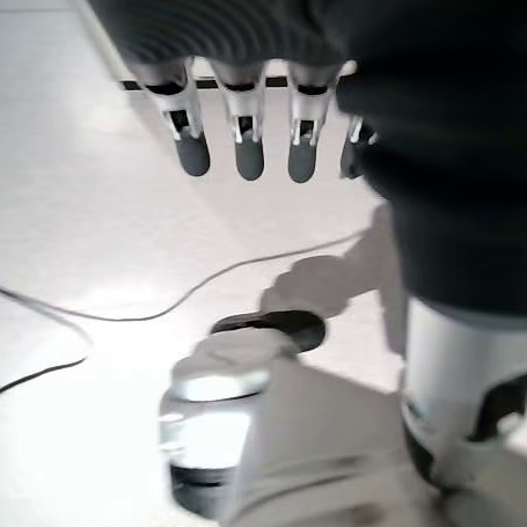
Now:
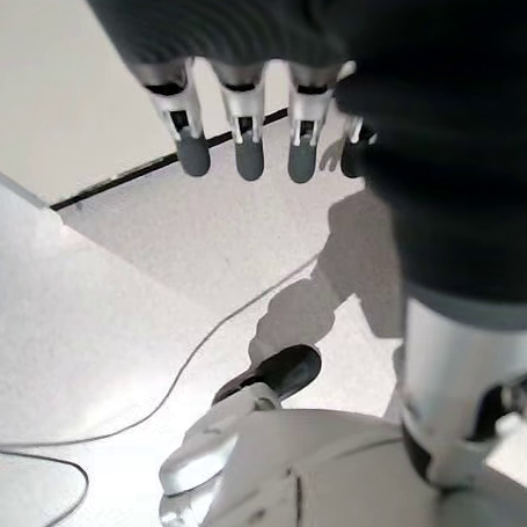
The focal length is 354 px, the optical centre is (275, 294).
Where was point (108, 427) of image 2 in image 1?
[109, 312]
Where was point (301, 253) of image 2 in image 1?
[344, 227]
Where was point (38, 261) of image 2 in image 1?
[94, 131]
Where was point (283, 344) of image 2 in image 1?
[294, 305]
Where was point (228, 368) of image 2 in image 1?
[237, 305]
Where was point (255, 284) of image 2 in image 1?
[290, 236]
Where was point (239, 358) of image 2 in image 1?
[250, 300]
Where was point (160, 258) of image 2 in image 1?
[210, 176]
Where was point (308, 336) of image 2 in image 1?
[321, 308]
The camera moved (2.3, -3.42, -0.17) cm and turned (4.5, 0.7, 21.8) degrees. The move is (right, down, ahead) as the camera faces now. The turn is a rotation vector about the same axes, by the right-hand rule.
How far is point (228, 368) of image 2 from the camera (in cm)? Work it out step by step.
Same point in image 1: (237, 305)
Lens distortion: small
Corrected for the turn = (237, 305) rotated by (-4.5, -0.7, -21.8) degrees = (245, 347)
Disparity in y = 347 − 368 = -21 px
Pixels from centre = 347 − 294 = 53 px
Depth = (focal length × move down − pixels from centre × move ahead) / disparity = (354 × (-3.42) − 53 × (-0.17)) / (-21) = (-1210.68 − (-9.01)) / (-21) = -1201.67 / (-21) = 57.2 cm
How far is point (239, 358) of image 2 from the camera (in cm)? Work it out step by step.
Same point in image 1: (250, 300)
Lens distortion: small
Corrected for the turn = (250, 300) rotated by (-4.5, -0.7, -21.8) degrees = (255, 337)
Disparity in y = 337 − 358 = -21 px
Pixels from centre = 337 − 294 = 43 px
Depth = (focal length × move down − pixels from centre × move ahead) / disparity = (354 × (-3.42) − 43 × (-0.17)) / (-21) = (-1210.68 − (-7.31)) / (-21) = -1203.37 / (-21) = 57.3 cm
